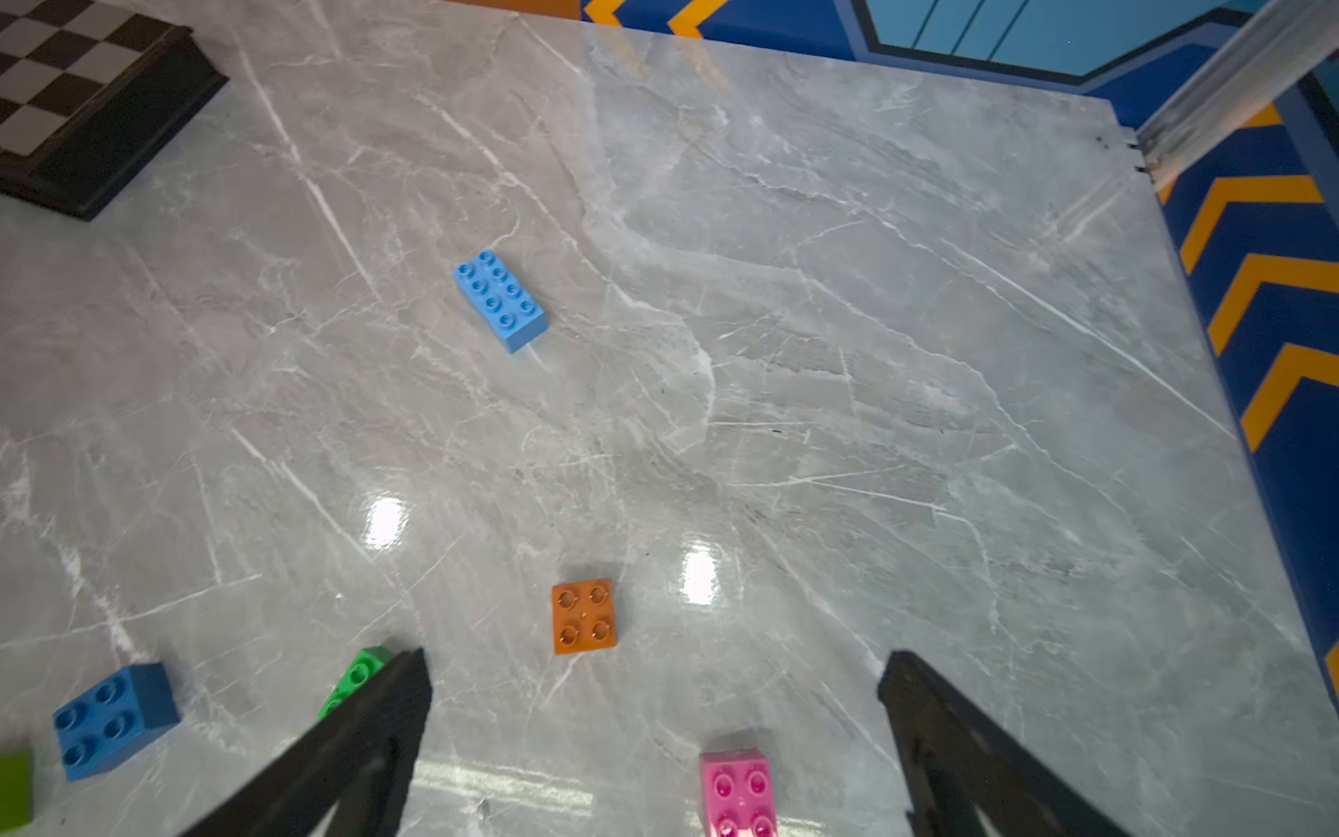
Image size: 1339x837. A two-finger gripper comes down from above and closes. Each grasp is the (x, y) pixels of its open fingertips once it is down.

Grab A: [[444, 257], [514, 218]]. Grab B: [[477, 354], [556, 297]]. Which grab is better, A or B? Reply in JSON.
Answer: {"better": "B", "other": "misses"}

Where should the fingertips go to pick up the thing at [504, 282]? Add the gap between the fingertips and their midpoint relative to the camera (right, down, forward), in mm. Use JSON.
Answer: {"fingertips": [[468, 327], [534, 284]], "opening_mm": 54, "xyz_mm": [-107, -67, 327]}

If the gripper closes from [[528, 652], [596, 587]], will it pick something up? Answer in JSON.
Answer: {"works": false, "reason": "finger_hits_object"}

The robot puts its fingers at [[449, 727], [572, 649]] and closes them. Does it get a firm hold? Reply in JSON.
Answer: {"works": false, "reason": "finger_hits_object"}

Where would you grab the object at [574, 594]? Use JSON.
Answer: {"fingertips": [[537, 624], [634, 608]]}

